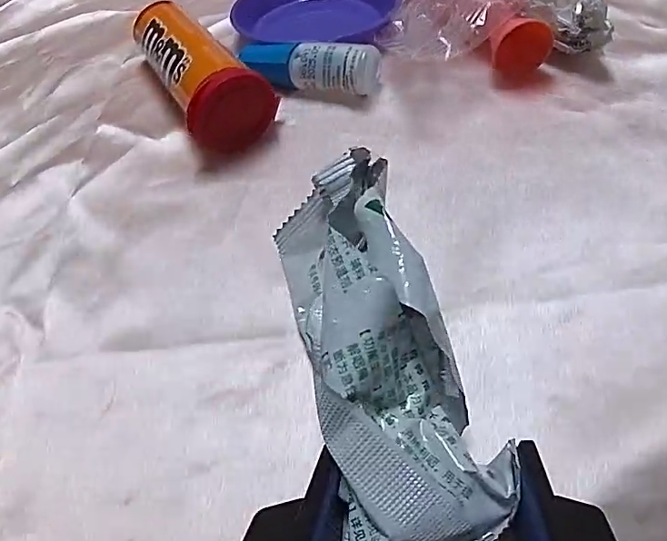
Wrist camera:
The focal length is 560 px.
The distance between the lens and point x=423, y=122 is 7.7 inches.
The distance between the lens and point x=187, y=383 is 5.7 inches.
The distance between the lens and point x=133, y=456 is 5.2 inches.
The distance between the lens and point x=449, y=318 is 5.8 inches.
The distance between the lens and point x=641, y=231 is 6.3 inches.
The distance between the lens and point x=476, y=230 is 6.5 inches.
